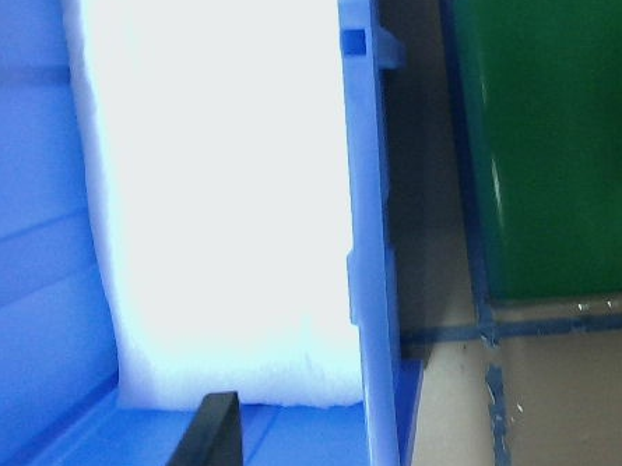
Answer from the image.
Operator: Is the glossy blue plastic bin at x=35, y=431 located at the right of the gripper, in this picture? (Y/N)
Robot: N.
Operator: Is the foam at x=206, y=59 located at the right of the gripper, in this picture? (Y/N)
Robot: N.
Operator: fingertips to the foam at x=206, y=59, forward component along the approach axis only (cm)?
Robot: Approximately 21.9 centimeters.
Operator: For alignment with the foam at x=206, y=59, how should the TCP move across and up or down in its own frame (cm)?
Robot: Go 11.4 centimeters left and 9.8 centimeters up.
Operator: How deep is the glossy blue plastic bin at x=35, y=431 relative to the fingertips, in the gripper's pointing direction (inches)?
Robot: It's 6.5 inches.
